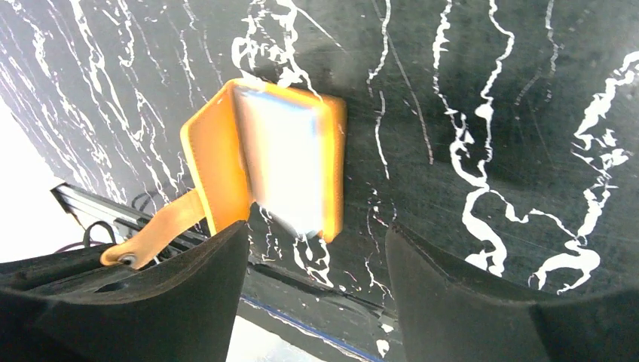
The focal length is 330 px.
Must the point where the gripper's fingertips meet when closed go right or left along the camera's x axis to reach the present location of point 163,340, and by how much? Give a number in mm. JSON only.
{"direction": "left", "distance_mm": 31}

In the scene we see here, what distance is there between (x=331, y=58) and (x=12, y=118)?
25.79 inches

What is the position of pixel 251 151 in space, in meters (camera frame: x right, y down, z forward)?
(-0.048, -0.023, 0.230)

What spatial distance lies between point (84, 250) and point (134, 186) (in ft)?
1.00

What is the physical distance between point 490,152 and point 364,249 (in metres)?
0.12

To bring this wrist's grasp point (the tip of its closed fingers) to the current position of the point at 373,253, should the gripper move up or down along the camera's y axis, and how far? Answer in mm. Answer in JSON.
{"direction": "down", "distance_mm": 33}

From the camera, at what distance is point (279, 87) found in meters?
0.21

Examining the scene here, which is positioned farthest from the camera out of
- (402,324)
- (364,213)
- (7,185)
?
(7,185)

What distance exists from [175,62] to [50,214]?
60.7 centimetres

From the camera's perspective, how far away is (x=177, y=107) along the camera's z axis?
10.96 inches

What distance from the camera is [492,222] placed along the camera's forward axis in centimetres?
17.8

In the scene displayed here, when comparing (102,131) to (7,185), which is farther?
(7,185)

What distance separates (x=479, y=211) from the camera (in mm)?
179

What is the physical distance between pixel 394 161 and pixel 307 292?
19.9cm

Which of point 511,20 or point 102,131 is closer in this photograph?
point 511,20

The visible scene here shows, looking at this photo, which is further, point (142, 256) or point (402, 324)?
point (142, 256)

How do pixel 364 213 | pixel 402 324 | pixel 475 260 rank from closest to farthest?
pixel 402 324 < pixel 475 260 < pixel 364 213

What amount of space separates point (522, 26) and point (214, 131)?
17.0 centimetres

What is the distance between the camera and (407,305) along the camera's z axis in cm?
11.2

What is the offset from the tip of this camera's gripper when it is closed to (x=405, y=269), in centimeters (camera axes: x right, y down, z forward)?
(3.2, 1.1, -3.6)

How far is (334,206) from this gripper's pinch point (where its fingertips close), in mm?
79

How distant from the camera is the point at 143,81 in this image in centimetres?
28.4

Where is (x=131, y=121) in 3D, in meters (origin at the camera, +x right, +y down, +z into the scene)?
(-0.194, -0.065, 0.333)

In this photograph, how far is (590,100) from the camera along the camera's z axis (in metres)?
0.13

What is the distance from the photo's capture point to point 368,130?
0.622 ft

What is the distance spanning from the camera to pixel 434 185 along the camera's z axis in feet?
0.61

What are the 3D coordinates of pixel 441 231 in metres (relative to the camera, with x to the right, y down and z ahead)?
(0.075, 0.029, 0.200)
